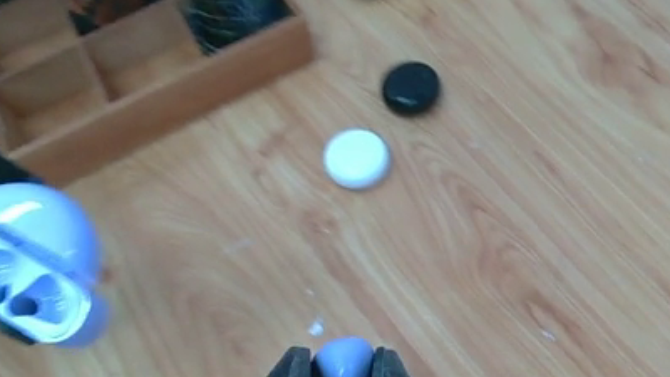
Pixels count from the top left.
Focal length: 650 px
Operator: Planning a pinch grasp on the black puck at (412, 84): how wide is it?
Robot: roughly 4.6 centimetres
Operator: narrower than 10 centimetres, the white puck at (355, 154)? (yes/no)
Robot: yes
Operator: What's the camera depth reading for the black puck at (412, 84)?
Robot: roughly 52.2 centimetres
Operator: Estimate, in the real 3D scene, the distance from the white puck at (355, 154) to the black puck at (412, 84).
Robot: roughly 8.0 centimetres
